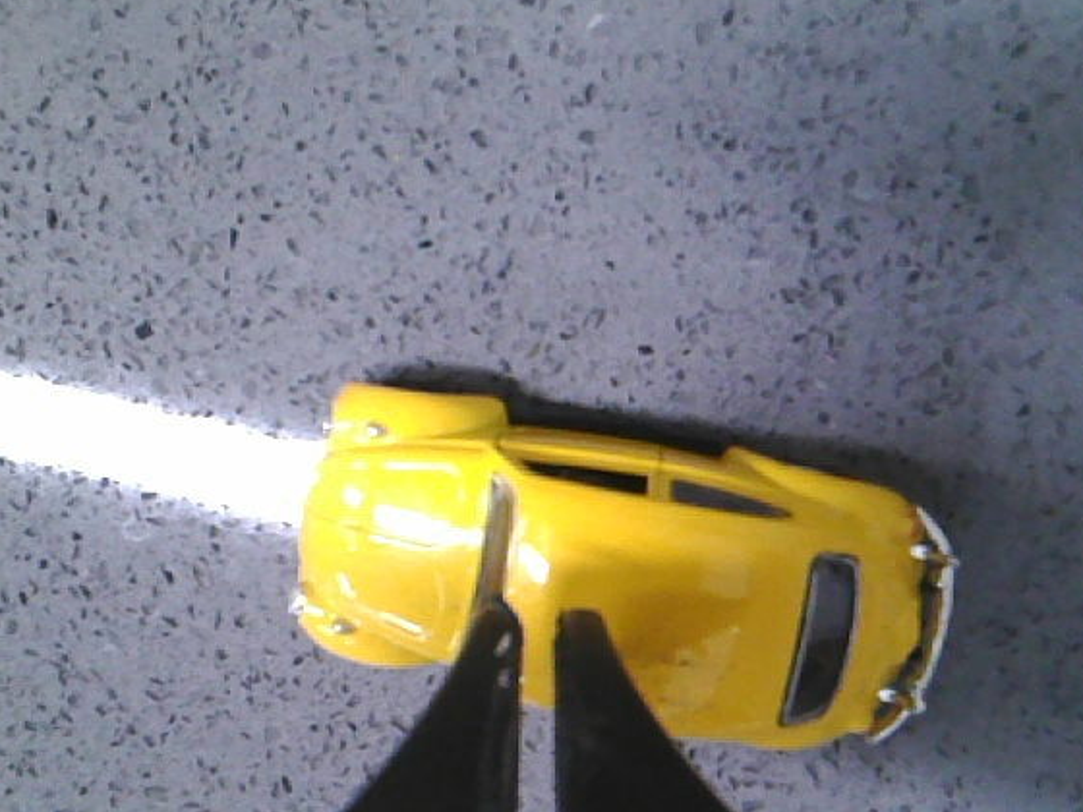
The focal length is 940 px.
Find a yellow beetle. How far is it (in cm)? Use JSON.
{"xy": [770, 596], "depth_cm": 13.8}
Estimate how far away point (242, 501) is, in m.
0.182
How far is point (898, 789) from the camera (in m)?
0.173
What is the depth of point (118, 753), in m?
0.189
